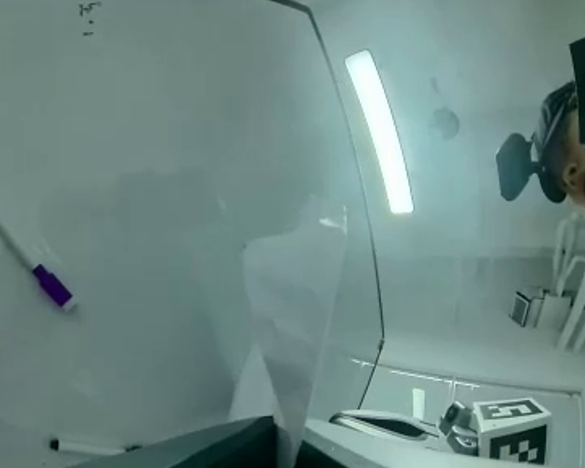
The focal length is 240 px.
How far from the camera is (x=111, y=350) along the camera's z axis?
179mm

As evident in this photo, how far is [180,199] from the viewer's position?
0.267m

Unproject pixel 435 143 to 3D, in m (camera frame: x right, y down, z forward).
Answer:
(1.012, -0.689, 1.689)

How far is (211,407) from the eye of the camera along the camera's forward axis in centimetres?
25.8

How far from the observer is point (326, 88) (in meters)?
0.606

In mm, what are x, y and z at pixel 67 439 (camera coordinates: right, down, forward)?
(-211, 176, 117)

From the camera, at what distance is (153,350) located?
0.213 metres

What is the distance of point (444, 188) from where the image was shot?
182.2cm

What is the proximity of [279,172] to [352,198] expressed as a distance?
33.1 centimetres

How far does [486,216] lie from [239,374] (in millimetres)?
2197

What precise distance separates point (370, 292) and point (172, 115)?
78.4 centimetres

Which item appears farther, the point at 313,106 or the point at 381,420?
the point at 313,106

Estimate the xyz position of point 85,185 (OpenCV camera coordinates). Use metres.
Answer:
(-0.184, -0.055, 0.185)

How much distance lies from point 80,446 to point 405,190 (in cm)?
212.7

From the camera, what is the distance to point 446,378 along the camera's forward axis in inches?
74.42

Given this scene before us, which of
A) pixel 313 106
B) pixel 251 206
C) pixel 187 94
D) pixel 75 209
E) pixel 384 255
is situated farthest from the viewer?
pixel 384 255

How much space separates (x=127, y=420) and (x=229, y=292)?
0.650 feet

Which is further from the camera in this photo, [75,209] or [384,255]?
[384,255]

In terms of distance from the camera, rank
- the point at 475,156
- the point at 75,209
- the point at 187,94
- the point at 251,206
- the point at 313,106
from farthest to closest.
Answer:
1. the point at 475,156
2. the point at 313,106
3. the point at 251,206
4. the point at 187,94
5. the point at 75,209

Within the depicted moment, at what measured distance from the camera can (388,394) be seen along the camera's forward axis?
196.9cm

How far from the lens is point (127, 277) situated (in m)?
0.206

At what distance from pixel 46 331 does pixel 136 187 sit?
0.161m

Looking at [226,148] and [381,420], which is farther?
[226,148]
